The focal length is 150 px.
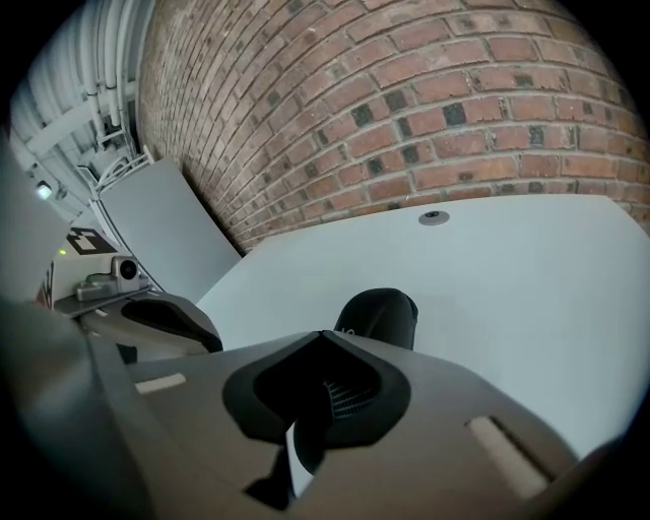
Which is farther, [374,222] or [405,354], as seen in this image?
[374,222]

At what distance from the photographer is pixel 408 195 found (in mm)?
327

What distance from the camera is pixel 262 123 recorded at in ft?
1.160

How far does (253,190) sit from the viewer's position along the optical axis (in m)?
0.575

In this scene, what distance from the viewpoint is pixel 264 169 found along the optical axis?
474mm

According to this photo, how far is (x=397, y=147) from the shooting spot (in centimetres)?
26.9

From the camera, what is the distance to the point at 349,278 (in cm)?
24.3

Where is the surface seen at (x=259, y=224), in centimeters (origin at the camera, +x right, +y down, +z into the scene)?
(-32.9, -16.7, 72.9)

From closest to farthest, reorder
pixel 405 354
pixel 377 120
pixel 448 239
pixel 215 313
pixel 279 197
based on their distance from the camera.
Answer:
pixel 405 354 < pixel 448 239 < pixel 377 120 < pixel 215 313 < pixel 279 197

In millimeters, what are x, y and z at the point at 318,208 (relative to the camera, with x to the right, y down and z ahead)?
(-21, -163, 489)

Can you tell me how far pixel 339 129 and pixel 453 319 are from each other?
412mm

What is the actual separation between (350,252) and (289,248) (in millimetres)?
243

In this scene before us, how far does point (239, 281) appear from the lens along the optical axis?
1.551 ft

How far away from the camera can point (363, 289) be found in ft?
0.695

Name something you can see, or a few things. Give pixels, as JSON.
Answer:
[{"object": "brick wall", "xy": [457, 123]}, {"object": "glasses case", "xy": [378, 318]}]

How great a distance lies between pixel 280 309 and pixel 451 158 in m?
0.451

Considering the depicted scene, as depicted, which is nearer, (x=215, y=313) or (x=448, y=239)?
(x=448, y=239)

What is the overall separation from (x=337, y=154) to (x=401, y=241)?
26.7cm
